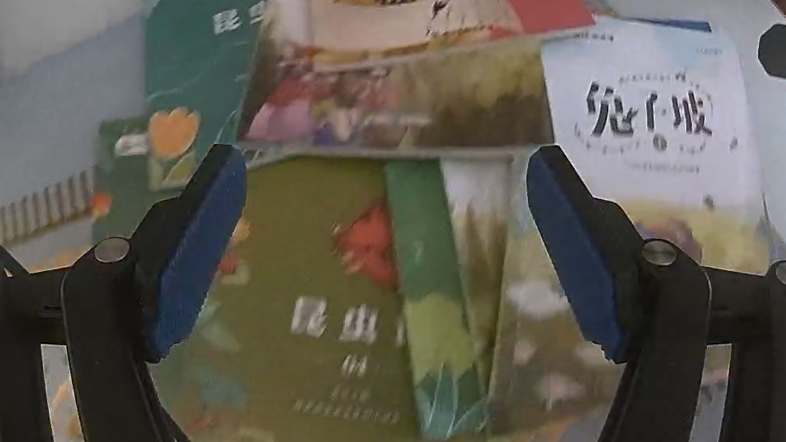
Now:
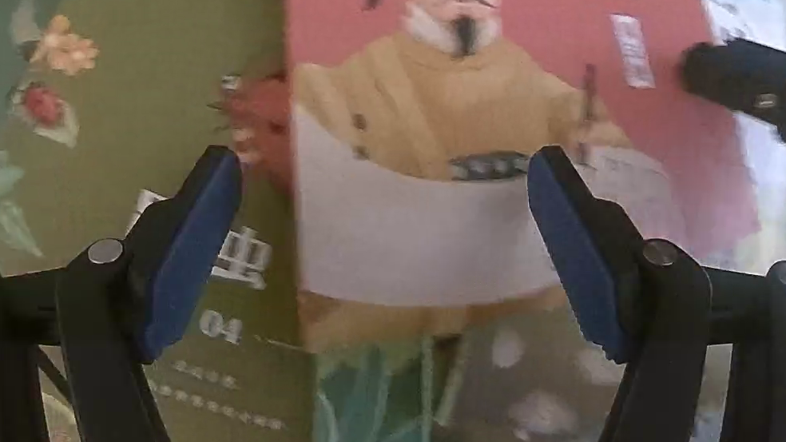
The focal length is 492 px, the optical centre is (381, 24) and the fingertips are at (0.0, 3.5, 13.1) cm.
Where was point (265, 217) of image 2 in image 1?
[371, 297]
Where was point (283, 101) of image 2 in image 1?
[374, 232]
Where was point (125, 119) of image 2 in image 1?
[278, 263]
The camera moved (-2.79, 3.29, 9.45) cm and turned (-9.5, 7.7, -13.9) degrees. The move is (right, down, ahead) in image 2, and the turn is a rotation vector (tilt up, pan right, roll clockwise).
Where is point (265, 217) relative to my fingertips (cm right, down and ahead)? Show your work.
Match in image 1: (371, 297)
Lens distortion: too large to triangulate
Estimated depth ≈ 12.3 cm
Right of the camera ≈ -3.1 cm
Down from the camera ≈ 5.2 cm
From the fingertips = (right, down, depth) − fingertips = (-3.1, 5.2, 12.3) − (0.0, 3.5, 13.1) = (-3.1, 1.7, -0.8) cm
Would closing now pinch that exact spot? maybe
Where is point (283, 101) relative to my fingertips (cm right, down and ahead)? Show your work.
Match in image 1: (374, 232)
Lens distortion: too large to triangulate
Estimated depth ≈ 13.8 cm
Right of the camera = (x − centre x) × depth / focal length = (283 − 381) × 13.8 / 492 = -2.7 cm
Down from the camera = (y − centre y) × depth / focal length = (101 − 24) × 13.8 / 492 = 2.2 cm
From the fingertips = (right, down, depth) − fingertips = (-2.7, 2.2, 13.8) − (0.0, 3.5, 13.1) = (-2.7, -1.3, 0.7) cm
Would closing now pinch that exact spot? maybe
